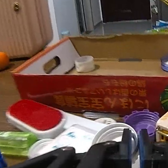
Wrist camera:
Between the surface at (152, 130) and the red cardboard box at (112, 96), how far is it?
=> 3.2 inches.
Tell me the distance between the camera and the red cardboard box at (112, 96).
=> 11.4 inches.
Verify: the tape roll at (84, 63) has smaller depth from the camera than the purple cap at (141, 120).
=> No.
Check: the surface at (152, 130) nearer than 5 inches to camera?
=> No.
